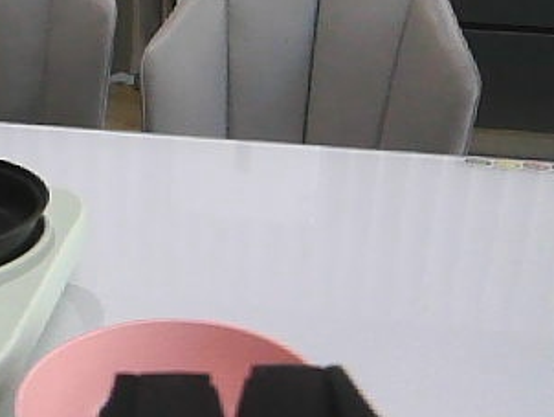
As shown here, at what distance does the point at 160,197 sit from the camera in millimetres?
748

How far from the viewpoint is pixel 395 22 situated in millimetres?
1321

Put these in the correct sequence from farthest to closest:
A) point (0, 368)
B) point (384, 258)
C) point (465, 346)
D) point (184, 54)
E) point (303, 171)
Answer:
point (184, 54)
point (303, 171)
point (384, 258)
point (465, 346)
point (0, 368)

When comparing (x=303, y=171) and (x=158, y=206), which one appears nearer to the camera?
(x=158, y=206)

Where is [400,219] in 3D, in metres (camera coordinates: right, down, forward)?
(0.100, 0.009, 0.745)

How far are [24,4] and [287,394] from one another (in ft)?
5.79

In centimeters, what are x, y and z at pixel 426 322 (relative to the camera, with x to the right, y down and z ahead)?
(9.4, 7.2, 58.1)

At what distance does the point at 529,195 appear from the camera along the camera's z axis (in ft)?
2.71

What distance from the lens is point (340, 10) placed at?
4.439ft

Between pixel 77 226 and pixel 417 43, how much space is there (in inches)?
33.45

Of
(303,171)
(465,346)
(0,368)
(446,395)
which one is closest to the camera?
(0,368)

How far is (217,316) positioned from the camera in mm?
563

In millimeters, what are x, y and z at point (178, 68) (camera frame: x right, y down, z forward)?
(-142, -202, 1297)

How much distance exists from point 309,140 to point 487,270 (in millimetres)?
739

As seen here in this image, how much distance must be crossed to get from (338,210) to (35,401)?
0.42 meters

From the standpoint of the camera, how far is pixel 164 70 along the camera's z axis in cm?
128.3

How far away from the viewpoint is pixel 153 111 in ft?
4.22

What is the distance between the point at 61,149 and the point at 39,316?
1.372 feet

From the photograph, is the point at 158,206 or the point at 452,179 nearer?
the point at 158,206

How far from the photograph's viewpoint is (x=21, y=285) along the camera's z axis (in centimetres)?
45.4

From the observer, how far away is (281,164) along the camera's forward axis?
857 mm

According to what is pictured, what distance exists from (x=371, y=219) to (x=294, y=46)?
2.223 ft

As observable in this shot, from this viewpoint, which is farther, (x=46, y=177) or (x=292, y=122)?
(x=292, y=122)
